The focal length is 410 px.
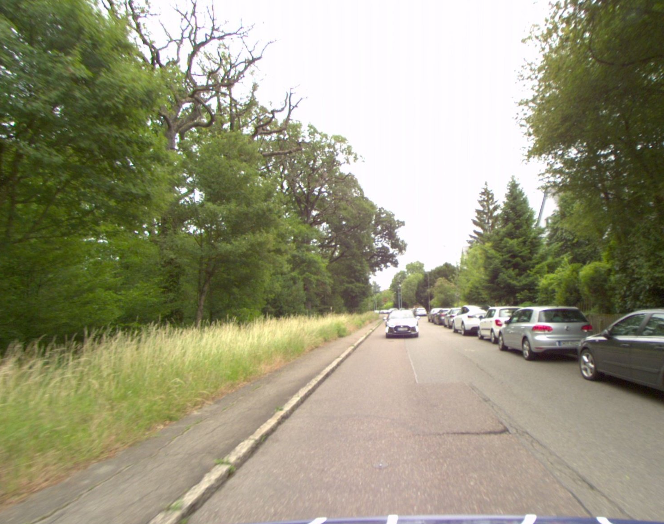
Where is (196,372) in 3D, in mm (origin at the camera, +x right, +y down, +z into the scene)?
(-2629, 2229, 8498)

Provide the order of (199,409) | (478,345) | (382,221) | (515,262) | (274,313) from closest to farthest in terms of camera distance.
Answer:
(199,409) < (478,345) < (515,262) < (274,313) < (382,221)

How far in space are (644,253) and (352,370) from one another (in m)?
8.29

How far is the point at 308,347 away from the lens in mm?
14593

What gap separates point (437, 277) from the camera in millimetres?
76010

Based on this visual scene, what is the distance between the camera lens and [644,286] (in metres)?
10.2

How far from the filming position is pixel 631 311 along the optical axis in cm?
1115

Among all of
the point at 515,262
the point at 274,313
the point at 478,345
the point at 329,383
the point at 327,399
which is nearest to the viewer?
the point at 327,399

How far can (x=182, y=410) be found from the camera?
603 centimetres

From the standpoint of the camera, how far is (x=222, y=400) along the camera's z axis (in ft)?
23.3

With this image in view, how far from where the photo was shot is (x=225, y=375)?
800 centimetres

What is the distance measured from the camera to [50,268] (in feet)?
36.2

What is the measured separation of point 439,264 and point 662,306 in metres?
67.1

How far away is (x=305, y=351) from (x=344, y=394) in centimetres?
613

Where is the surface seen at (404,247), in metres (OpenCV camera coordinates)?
(11.82, -2.33, 63.96)

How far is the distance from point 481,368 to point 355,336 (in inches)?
498

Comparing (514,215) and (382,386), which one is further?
(514,215)

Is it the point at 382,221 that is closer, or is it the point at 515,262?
the point at 515,262

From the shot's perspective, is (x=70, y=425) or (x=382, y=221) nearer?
(x=70, y=425)

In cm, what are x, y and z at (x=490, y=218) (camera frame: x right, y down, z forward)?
(2109, -580, 5201)

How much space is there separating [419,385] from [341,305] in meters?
43.3

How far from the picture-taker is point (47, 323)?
10.5 metres

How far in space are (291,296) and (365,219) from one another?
14.2 m
